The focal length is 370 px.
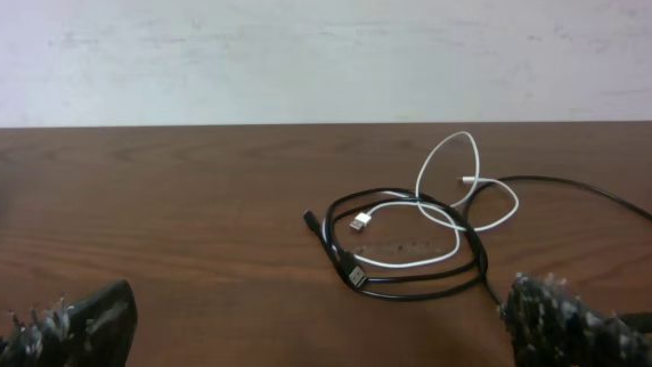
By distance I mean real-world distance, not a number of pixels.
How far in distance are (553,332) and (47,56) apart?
72.7 centimetres

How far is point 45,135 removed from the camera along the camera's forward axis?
0.599 m

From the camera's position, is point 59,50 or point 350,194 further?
point 59,50

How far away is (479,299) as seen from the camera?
0.303 metres

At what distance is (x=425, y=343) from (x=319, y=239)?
0.140 metres

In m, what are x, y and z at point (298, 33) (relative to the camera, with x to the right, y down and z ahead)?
(-0.041, -0.217, 0.534)

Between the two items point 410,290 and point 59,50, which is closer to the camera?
point 410,290

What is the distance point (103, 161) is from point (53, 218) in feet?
0.435

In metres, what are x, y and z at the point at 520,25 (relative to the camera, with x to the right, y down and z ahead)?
(0.276, -0.225, 0.532)

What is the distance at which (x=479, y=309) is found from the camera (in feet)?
0.964

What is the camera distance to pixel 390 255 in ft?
1.137

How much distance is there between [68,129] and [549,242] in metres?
0.719

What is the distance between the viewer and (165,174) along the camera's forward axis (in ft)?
1.569

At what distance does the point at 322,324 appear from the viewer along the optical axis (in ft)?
0.934

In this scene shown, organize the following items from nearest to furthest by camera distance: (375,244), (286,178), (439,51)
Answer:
(375,244)
(286,178)
(439,51)

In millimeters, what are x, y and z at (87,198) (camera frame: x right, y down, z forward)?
(-288, 19, 434)

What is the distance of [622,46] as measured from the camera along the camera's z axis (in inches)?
21.52

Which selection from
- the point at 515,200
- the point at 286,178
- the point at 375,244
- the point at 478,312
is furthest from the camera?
the point at 286,178

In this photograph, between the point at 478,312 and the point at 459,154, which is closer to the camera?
the point at 478,312

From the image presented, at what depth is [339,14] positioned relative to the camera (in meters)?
0.520

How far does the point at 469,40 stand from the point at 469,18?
3.0 centimetres

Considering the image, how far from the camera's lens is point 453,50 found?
1.799ft

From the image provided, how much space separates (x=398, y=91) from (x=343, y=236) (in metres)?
0.302
